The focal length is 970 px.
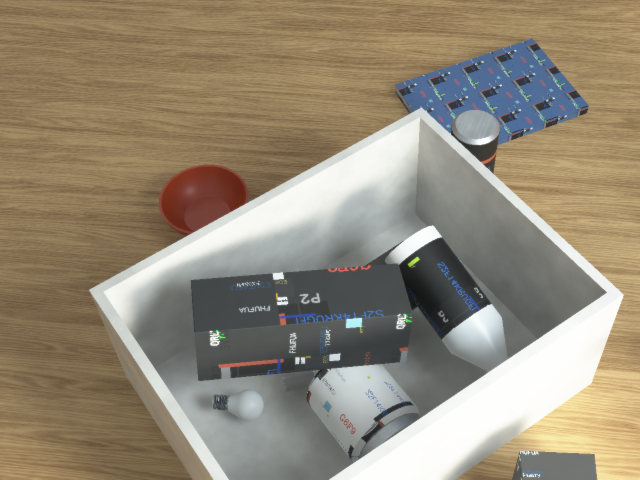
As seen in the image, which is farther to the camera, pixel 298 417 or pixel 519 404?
pixel 298 417

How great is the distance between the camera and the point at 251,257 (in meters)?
1.025

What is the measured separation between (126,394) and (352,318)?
29.3 cm

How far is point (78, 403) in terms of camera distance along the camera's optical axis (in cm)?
103.9

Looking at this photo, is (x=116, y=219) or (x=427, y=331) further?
(x=116, y=219)

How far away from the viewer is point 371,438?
916 mm

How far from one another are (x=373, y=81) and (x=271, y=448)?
548mm

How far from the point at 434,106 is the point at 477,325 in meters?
0.402

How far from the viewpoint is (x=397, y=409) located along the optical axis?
924 mm

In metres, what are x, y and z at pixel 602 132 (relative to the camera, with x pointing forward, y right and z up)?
(1.235, 0.361, 0.137)

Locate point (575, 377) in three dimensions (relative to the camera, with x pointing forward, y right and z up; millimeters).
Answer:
(975, 258, -139)

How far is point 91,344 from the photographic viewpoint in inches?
42.63

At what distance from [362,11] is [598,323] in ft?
2.210

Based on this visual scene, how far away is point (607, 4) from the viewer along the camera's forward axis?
4.533 feet

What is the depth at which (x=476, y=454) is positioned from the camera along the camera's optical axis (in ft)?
3.125

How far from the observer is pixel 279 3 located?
1.418m

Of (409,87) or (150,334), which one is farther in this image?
(409,87)
